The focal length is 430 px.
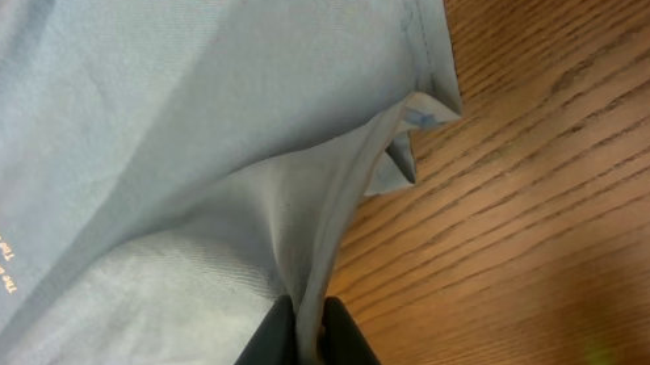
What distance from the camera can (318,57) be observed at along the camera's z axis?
173 millimetres

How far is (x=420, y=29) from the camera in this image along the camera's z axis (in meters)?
0.16

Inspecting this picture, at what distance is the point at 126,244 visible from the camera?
23.8 centimetres

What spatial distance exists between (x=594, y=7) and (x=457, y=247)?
0.12m

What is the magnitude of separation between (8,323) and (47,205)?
4.63 inches

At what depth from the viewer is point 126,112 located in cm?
20.3

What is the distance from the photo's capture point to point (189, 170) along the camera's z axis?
20.9 cm

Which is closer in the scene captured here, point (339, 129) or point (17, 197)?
point (339, 129)

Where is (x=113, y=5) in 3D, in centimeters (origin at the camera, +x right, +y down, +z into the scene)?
(-9.3, -7.8, 17.9)

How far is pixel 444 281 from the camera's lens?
227mm

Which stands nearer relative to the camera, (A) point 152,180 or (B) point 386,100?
(B) point 386,100

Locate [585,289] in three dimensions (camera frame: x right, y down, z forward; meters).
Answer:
(0.123, 0.050, 0.208)

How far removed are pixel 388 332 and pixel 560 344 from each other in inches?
3.56

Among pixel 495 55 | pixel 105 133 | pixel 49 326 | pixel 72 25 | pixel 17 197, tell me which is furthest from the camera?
pixel 49 326

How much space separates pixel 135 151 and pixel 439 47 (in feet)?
0.50

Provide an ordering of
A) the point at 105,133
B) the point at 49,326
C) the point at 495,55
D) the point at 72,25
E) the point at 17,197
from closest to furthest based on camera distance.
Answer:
the point at 495,55 < the point at 72,25 < the point at 105,133 < the point at 17,197 < the point at 49,326

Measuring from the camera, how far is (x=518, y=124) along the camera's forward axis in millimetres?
172

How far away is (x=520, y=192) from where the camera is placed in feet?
0.62

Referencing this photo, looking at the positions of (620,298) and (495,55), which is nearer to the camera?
(495,55)

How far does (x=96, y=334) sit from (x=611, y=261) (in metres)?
0.30

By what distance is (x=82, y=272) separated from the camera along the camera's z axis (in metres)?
0.26

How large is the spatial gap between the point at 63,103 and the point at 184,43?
7.9 cm

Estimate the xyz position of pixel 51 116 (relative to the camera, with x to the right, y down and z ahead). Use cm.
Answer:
(-14.2, -3.4, 21.3)
